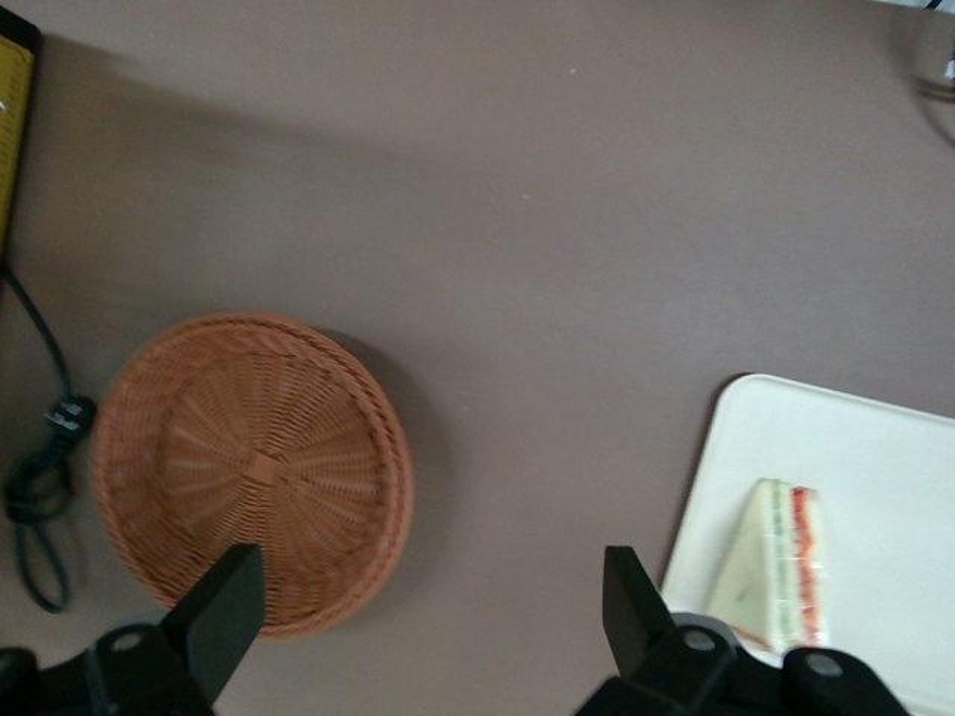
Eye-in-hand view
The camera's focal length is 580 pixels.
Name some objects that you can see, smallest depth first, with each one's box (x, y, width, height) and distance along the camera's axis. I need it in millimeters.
1. white tray: [663, 374, 292, 342]; 503 mm
2. brown wicker basket: [93, 313, 320, 325]; 538 mm
3. black coiled cable: [0, 264, 96, 349]; 577 mm

